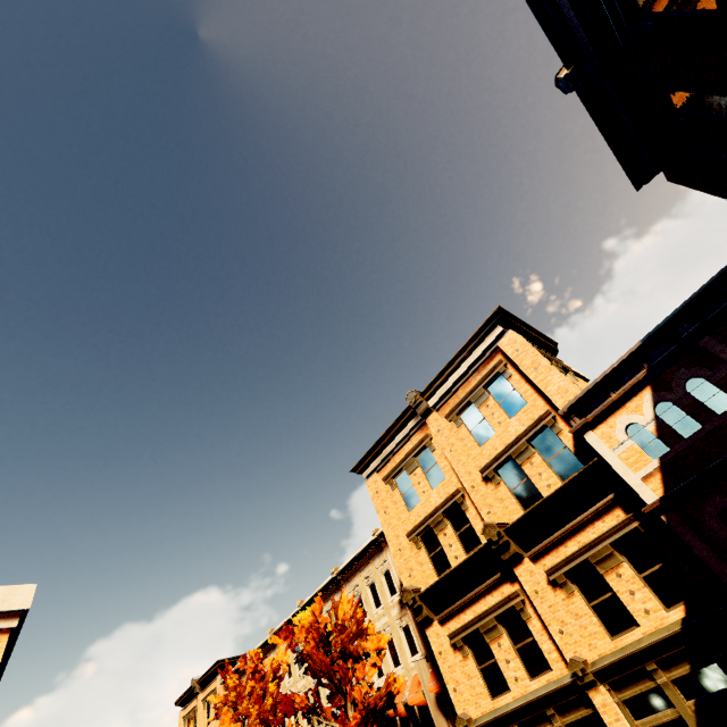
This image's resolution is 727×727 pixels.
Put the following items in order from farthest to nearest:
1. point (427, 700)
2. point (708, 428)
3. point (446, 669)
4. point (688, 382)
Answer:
point (427, 700)
point (446, 669)
point (688, 382)
point (708, 428)

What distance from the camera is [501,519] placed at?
44.9 ft

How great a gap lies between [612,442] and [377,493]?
1124 cm

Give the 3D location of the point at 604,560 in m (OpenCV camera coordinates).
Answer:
(7.36, 6.01, 11.09)

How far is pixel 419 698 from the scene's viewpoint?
17.8 meters

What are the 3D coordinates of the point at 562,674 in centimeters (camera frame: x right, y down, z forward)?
(614, 958, 1120)

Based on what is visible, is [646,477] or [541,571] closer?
[646,477]

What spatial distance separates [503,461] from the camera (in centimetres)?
1445

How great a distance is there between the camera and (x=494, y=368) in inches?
617

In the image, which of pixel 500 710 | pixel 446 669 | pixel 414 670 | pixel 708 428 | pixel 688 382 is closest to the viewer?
pixel 708 428

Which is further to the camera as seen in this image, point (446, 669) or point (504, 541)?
point (446, 669)

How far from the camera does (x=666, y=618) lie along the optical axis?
32.1 ft

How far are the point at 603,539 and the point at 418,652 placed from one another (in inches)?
552

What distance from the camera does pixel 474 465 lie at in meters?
15.4

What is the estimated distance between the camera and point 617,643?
1041 cm

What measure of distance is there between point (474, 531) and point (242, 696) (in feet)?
58.3

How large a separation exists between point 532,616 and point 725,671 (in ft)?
15.7

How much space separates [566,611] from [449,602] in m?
4.72

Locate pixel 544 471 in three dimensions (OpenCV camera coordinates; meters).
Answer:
(6.56, 3.93, 13.16)

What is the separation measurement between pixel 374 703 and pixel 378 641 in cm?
202

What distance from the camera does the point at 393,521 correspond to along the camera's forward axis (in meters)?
17.6

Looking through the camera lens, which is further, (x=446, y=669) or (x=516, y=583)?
(x=446, y=669)

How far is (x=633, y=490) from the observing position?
1105 cm
